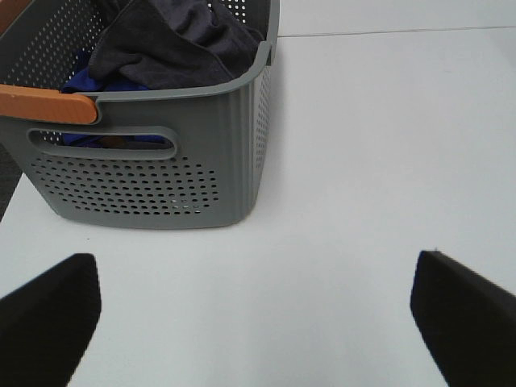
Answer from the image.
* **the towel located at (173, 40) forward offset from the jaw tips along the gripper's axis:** 0.39 m
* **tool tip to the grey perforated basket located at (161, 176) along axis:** 0.23 m
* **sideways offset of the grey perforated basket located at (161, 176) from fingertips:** Left by 0.08 m
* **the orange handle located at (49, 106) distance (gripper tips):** 0.24 m
